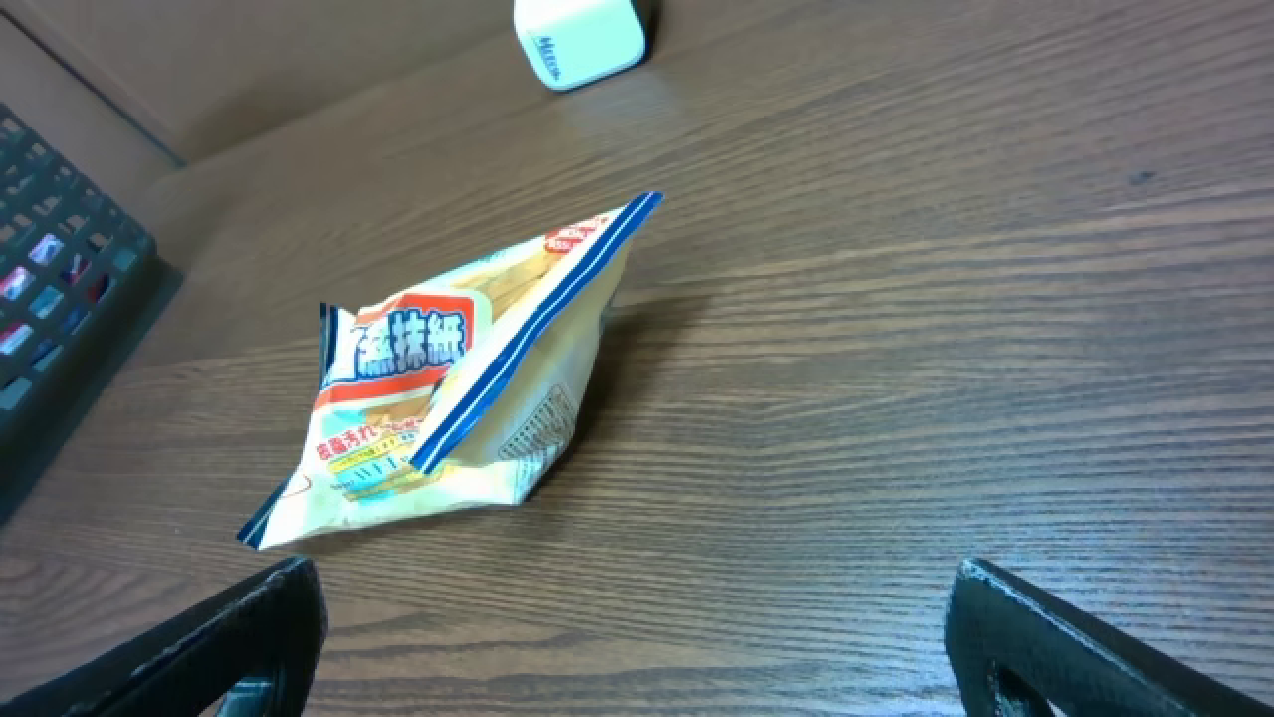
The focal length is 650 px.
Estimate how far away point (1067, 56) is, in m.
0.283
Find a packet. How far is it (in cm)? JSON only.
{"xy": [458, 361], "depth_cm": 24.6}
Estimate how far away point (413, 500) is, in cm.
26.3
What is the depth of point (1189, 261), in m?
0.208
